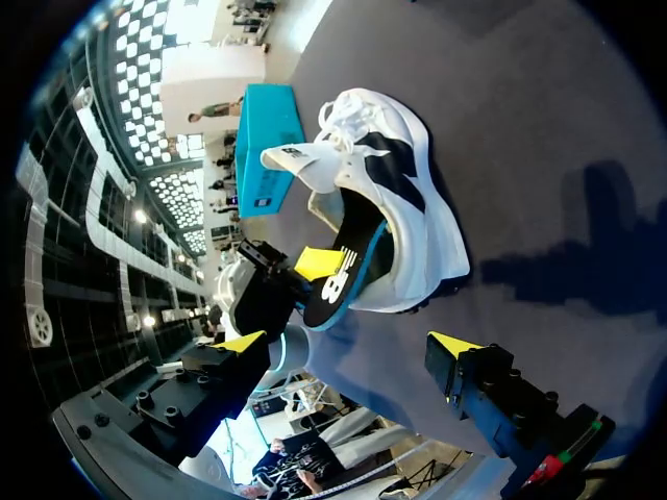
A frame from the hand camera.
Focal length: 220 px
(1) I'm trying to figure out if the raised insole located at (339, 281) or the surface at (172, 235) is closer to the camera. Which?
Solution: The raised insole located at (339, 281)
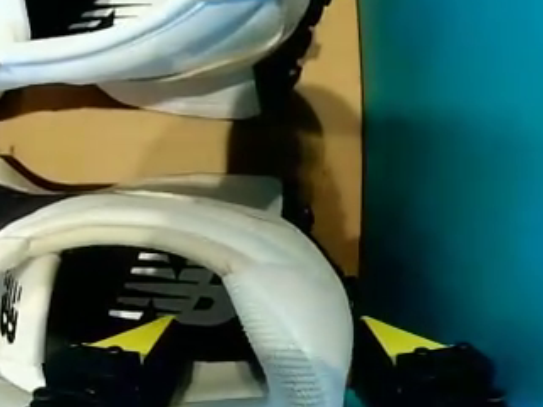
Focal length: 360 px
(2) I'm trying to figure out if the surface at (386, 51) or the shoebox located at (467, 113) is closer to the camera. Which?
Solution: The shoebox located at (467, 113)
